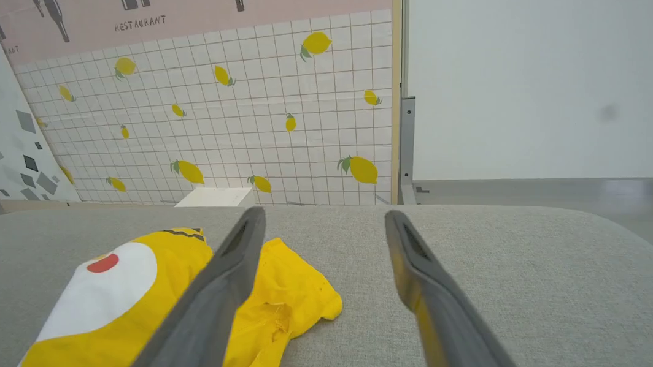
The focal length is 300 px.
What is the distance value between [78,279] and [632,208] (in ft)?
4.42

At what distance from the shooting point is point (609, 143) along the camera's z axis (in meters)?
0.92

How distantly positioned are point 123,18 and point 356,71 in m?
0.67

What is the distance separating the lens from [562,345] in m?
0.22

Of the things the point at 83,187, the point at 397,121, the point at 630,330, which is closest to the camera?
the point at 630,330

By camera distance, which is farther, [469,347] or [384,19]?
[384,19]

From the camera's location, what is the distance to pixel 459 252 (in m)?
0.32

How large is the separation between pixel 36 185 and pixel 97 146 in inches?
17.90

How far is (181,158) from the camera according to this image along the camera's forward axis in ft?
3.29

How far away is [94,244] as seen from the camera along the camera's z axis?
0.39 meters

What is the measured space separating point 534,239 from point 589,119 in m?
0.82

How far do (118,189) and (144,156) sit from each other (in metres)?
0.22

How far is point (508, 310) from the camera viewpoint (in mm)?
253

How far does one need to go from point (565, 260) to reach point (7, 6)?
4.850 feet

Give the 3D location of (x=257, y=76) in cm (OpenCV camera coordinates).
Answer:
(-18.9, -29.6, 83.4)

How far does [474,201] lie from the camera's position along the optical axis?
1.08 metres

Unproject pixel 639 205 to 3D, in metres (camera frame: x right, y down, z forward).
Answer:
(0.987, 0.069, 0.952)

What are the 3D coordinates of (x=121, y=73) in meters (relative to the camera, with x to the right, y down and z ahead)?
(-0.624, -0.336, 0.897)

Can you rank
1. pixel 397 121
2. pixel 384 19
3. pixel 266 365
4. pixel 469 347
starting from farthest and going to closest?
pixel 397 121 > pixel 384 19 > pixel 266 365 > pixel 469 347

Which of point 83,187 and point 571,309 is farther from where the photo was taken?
point 83,187

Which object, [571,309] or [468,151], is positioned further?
[468,151]

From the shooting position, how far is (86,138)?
3.391 ft

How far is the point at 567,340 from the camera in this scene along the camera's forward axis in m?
0.23
